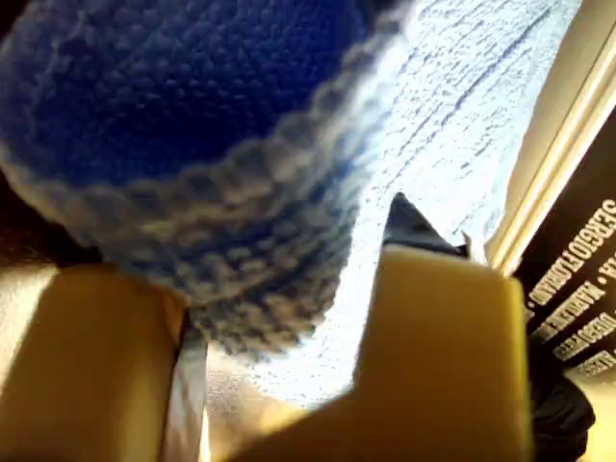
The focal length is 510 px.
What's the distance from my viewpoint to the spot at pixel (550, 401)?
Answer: 85 cm.
